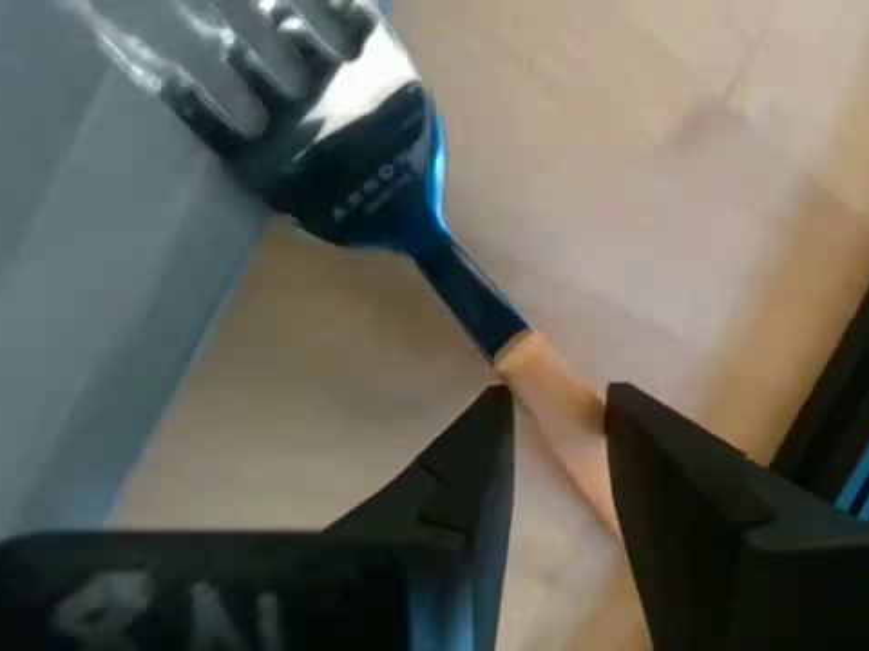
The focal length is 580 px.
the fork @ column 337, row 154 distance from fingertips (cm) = 6
